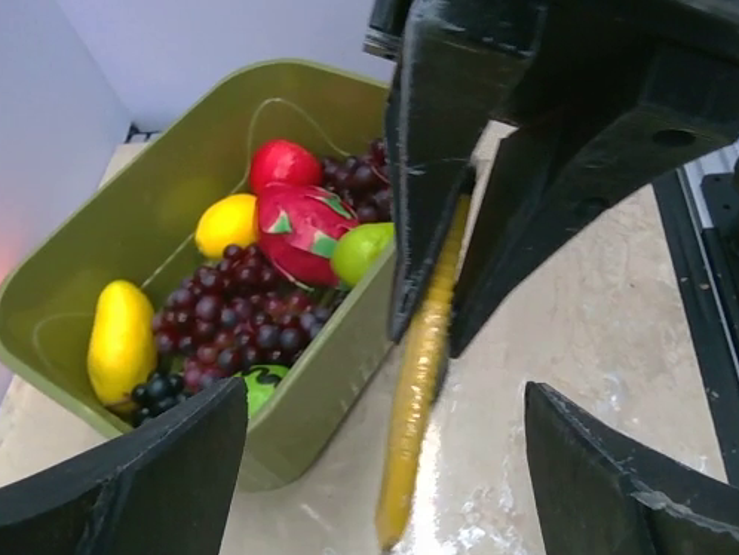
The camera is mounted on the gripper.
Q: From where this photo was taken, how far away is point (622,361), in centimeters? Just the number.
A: 52.6
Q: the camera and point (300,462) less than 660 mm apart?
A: yes
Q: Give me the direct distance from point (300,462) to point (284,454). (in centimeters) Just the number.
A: 3.9
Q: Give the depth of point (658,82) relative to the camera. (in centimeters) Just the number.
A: 10.1
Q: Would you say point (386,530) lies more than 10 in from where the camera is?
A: no
